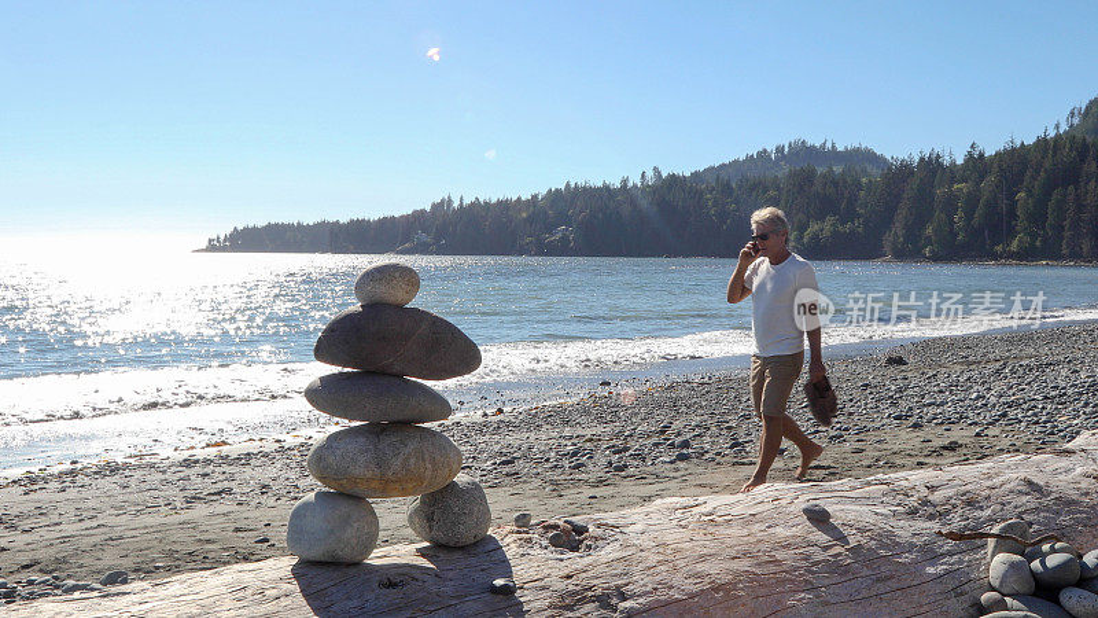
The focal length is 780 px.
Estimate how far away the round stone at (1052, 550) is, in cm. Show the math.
Endpoints: (1024, 555), (1078, 552)
Actual size ≈ 30.9 cm
Apparent size = √((1078 − 1024)² + (555 − 552)²) = 54 px
Distance from the camera = focal length × actual size ÷ apparent size = 780 × 30.9 ÷ 54 = 446.3 cm
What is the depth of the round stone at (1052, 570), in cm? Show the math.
Endpoints: (1031, 570), (1080, 570)
Actual size ≈ 26.9 cm
Apparent size = 1080 − 1031 = 49 px
Distance from the camera = focal length × actual size ÷ apparent size = 780 × 26.9 ÷ 49 = 428.2 cm
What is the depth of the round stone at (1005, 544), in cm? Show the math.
Endpoints: (988, 539), (1029, 539)
Actual size ≈ 23.5 cm
Apparent size = 1029 − 988 = 41 px
Distance from the camera = focal length × actual size ÷ apparent size = 780 × 23.5 ÷ 41 = 447.1 cm
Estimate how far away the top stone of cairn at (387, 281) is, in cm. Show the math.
Endpoints: (353, 284), (420, 285)
Actual size ≈ 38.6 cm
Apparent size = √((420 − 353)² + (285 − 284)²) = 67 px
Distance from the camera = focal length × actual size ÷ apparent size = 780 × 38.6 ÷ 67 = 449.4 cm
